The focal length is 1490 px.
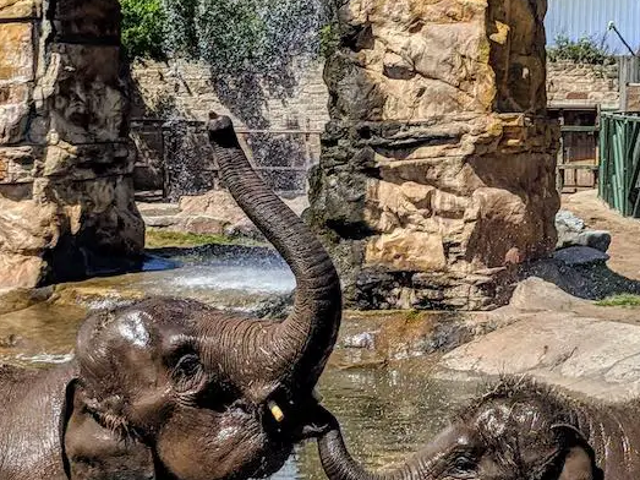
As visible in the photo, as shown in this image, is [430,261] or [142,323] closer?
[142,323]

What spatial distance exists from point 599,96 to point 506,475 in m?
29.8

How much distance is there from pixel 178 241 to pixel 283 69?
1163cm

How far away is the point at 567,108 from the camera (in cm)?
3210

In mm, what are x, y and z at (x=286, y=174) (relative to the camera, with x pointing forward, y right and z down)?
(27235, -605, -1200)

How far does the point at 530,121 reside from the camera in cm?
1290

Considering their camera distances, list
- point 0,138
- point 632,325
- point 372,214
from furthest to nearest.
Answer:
point 0,138 → point 372,214 → point 632,325

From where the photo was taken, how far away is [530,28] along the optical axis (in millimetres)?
13020

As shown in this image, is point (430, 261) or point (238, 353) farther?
point (430, 261)

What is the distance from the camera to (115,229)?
53.6ft

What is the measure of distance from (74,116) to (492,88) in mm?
5273

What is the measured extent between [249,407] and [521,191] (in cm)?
927

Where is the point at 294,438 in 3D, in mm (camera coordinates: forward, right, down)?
(3894, -67, 519)

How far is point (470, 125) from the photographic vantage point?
41.0 ft

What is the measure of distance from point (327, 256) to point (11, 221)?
1182 centimetres

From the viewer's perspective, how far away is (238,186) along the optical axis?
13.1 ft

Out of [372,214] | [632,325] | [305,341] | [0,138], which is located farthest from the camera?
[0,138]

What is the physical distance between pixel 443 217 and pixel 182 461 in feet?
29.3

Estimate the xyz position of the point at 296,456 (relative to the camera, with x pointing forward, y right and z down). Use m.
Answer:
(9.36, -0.15, 1.35)

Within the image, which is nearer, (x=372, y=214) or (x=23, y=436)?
(x=23, y=436)

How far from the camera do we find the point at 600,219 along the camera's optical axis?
22.1 metres

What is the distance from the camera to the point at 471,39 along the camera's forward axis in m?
12.5

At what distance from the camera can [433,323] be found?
1213 centimetres
